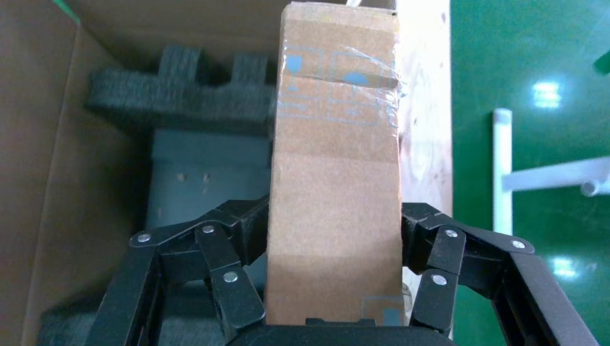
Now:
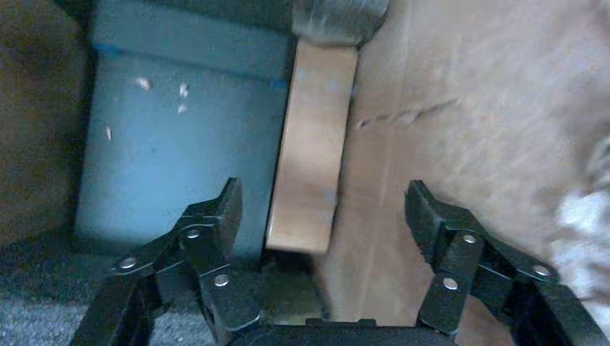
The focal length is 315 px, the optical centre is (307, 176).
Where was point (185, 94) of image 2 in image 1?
[207, 181]
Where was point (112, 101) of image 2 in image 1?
[161, 191]
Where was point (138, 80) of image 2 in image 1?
[177, 175]
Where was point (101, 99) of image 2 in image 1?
[154, 190]
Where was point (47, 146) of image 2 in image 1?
[123, 224]
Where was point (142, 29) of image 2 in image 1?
[178, 145]
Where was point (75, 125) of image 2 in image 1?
[139, 208]
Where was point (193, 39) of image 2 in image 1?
[210, 147]
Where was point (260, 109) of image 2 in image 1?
[256, 186]
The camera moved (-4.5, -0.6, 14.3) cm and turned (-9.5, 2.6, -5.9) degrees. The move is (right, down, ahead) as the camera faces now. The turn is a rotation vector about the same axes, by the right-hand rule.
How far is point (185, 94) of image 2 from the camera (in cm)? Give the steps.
In image 1: (207, 181)
Lens distortion: small
Corrected for the turn = (207, 181) rotated by (9.5, -2.6, 5.9) degrees = (192, 117)
Parallax in y = 117 - 94 = 23 px
Pixels from centre = 117 - 176 = -59 px
Depth = (focal length * move down - pixels from centre * move ahead) / parallax = (315 * (-0.6) - (-59) * 14.3) / 23 = (-189 - (-843.7)) / 23 = 654.7 / 23 = 28.5 cm
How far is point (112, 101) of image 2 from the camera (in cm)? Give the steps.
In image 1: (161, 191)
Lens distortion: small
Corrected for the turn = (161, 191) rotated by (9.5, -2.6, 5.9) degrees = (144, 122)
Parallax in x = 144 - 112 = 32 px
Pixels from centre = 144 - 307 = -163 px
Depth = (focal length * move right - pixels from centre * move ahead) / parallax = (315 * (-4.5) - (-163) * 14.3) / 32 = (-1417.5 - (-2330.9)) / 32 = 913.4 / 32 = 28.5 cm
